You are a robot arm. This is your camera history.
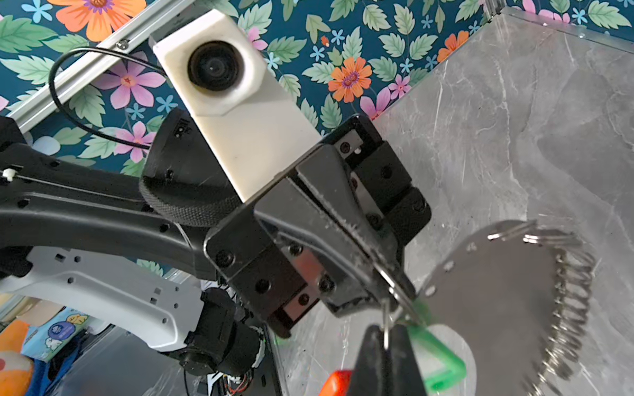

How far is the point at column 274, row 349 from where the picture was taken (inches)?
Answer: 23.8 inches.
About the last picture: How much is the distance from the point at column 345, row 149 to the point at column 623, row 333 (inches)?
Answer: 14.2 inches.
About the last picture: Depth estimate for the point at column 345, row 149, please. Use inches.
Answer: 7.7 inches.
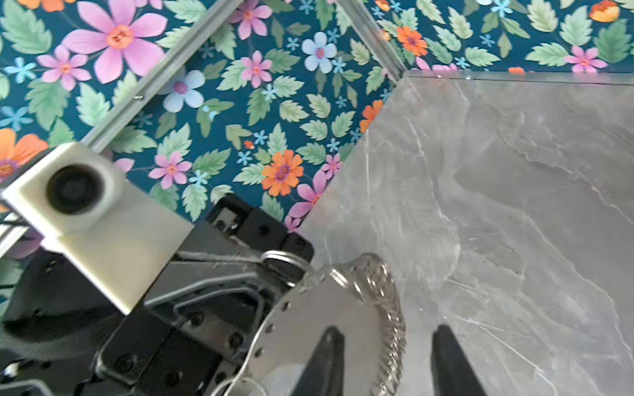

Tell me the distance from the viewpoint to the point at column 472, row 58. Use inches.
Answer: 26.3 inches.
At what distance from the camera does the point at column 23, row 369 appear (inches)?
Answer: 9.4 inches.
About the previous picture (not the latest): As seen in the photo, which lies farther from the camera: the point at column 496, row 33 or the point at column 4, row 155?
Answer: The point at column 496, row 33.
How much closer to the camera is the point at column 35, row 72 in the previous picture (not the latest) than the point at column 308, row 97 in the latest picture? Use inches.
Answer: 8.8 inches.
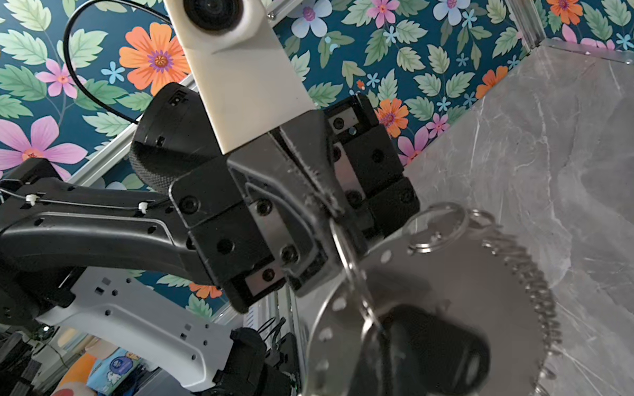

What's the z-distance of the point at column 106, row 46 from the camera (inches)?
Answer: 25.1 inches.
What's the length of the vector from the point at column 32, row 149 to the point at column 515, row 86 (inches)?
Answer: 35.0 inches.
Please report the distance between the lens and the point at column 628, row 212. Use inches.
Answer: 14.9 inches.
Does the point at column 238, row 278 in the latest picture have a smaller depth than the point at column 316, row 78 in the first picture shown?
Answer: Yes.
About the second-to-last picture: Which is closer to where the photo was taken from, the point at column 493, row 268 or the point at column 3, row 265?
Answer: The point at column 493, row 268.
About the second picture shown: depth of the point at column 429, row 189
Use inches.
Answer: 23.8 inches.
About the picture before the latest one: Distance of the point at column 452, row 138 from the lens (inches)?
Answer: 24.5 inches.
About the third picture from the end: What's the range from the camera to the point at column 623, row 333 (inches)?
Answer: 13.2 inches.
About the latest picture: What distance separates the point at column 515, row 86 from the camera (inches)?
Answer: 25.3 inches.
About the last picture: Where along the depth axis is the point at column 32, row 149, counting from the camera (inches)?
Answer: 27.7 inches.
